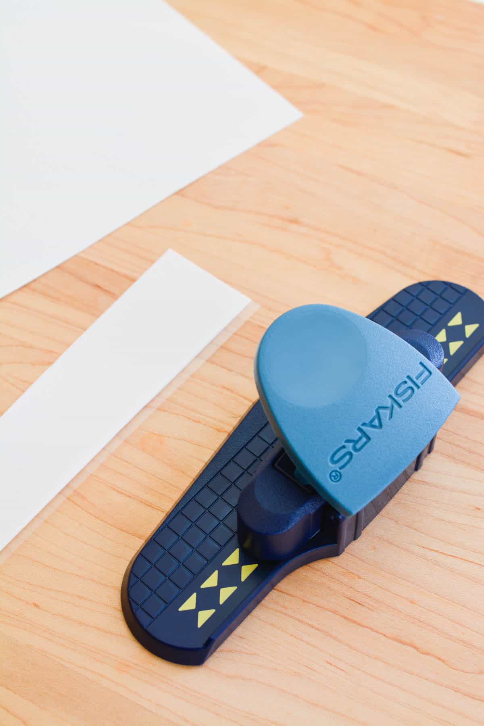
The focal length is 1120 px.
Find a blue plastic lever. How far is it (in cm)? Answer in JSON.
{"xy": [347, 401], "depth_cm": 41.4}
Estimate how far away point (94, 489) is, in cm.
48.4
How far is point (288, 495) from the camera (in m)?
0.435
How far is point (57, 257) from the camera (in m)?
0.551
